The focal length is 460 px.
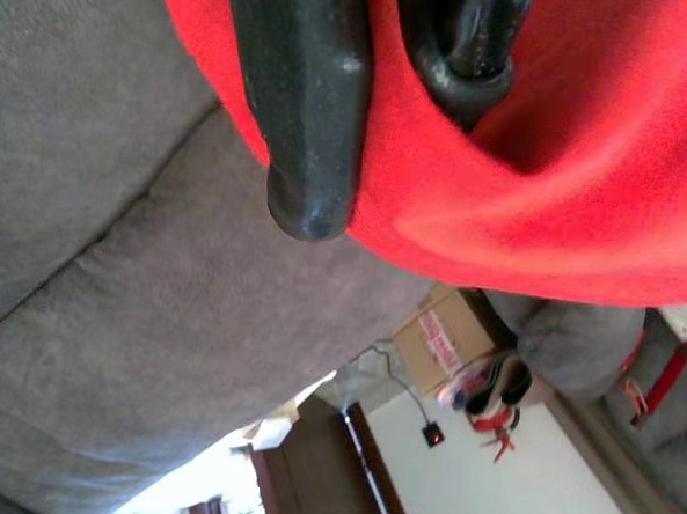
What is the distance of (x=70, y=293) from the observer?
41.8cm

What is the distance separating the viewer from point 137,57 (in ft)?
1.08

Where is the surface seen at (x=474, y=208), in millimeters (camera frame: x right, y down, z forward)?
(19, -7, 65)

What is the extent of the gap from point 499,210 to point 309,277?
0.32m

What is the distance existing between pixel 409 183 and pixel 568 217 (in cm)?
2.5

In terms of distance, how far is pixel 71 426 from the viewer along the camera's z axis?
0.46 meters

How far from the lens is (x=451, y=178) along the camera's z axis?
0.202 ft

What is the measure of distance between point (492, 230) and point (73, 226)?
416 mm

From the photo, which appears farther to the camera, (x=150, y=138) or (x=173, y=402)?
(x=173, y=402)

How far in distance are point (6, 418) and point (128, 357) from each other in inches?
6.77

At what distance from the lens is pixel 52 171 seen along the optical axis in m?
0.35

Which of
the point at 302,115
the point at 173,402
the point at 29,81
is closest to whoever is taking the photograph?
the point at 302,115

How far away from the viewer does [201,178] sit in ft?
1.20

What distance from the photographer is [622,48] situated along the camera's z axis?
0.07 m

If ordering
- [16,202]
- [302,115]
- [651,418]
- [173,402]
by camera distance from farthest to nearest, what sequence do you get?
[651,418] > [173,402] > [16,202] > [302,115]

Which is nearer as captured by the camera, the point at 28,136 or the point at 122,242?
the point at 28,136

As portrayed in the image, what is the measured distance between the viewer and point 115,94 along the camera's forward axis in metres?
0.34

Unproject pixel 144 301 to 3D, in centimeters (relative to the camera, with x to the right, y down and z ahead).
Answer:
(-16.9, 3.8, 39.1)

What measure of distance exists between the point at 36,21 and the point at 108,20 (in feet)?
0.14

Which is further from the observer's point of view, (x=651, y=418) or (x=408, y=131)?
(x=651, y=418)

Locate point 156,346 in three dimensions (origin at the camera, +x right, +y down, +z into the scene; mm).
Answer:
(-165, 80, 407)

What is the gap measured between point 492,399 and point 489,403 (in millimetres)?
11

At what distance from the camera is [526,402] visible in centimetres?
102.9
